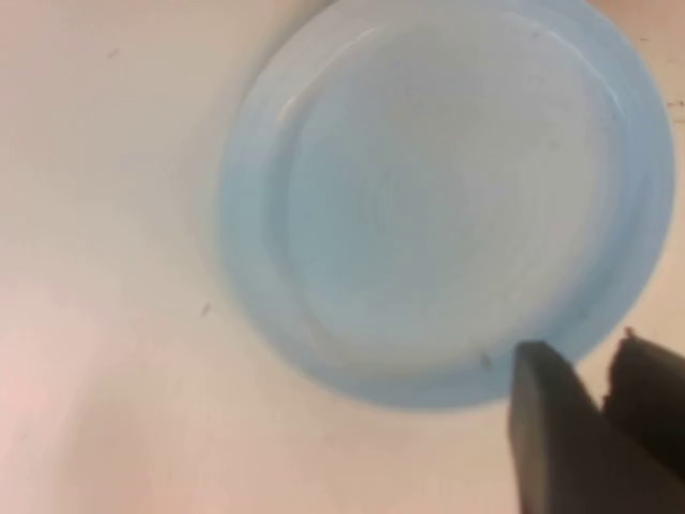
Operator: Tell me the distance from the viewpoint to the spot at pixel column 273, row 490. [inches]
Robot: 11.8 inches.
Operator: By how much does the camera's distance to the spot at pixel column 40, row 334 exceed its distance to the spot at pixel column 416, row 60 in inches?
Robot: 2.7 inches.
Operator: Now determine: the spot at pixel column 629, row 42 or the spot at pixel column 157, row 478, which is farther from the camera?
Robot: The spot at pixel column 157, row 478.
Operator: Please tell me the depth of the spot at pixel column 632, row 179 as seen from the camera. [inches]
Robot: 10.0 inches.
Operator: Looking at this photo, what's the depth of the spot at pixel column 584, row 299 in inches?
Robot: 10.0 inches.
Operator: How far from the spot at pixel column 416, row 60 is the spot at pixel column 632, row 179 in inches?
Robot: 4.3 inches.
